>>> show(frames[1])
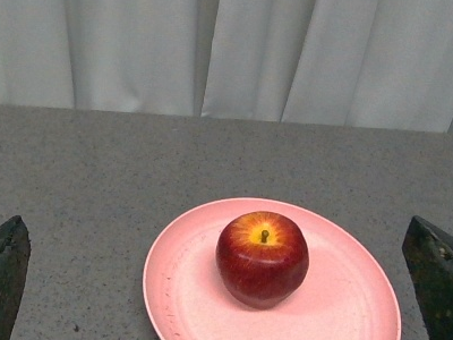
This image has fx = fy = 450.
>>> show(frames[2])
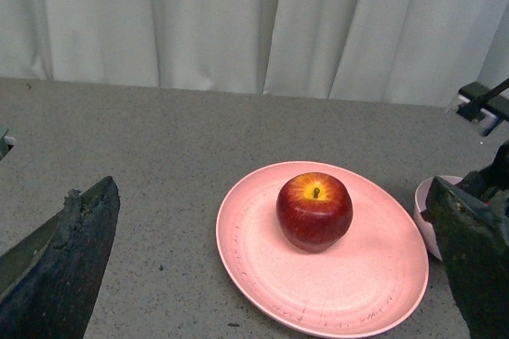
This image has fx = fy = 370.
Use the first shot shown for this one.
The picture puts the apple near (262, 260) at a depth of 37 centimeters.
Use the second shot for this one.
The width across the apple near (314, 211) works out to 8 centimeters.
